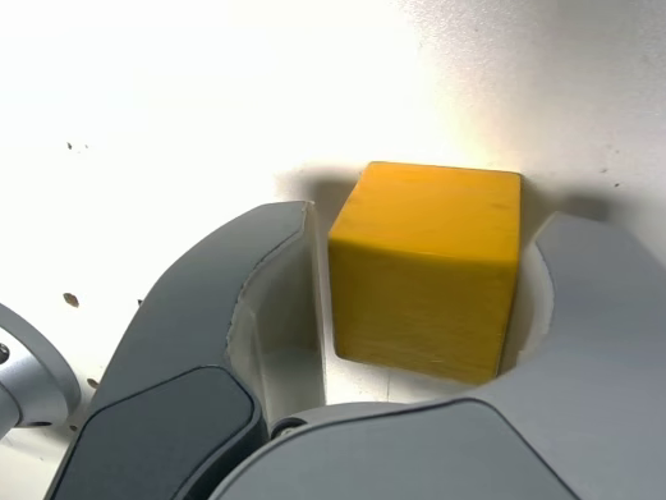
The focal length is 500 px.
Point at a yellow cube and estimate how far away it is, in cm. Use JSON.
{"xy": [423, 238], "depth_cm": 10.6}
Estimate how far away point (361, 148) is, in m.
0.141
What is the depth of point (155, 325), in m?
0.084
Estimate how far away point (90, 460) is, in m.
0.064
